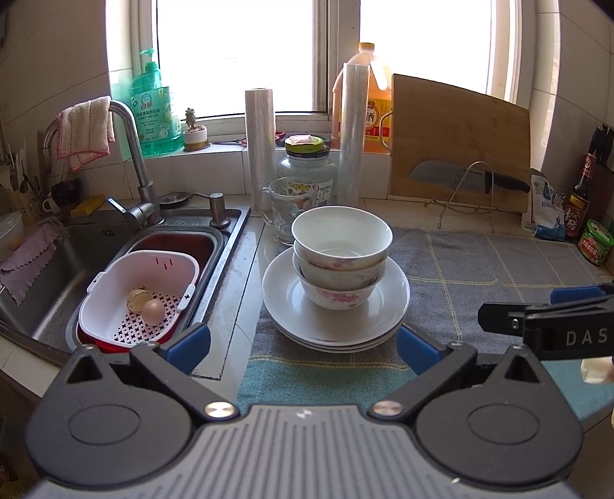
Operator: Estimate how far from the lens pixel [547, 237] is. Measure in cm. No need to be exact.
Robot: about 51 cm
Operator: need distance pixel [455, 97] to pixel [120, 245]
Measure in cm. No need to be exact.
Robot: about 86 cm
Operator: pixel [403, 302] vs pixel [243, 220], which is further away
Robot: pixel [243, 220]
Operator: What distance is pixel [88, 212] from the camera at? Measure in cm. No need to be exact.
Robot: about 59 cm
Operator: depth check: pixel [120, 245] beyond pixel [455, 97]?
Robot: yes
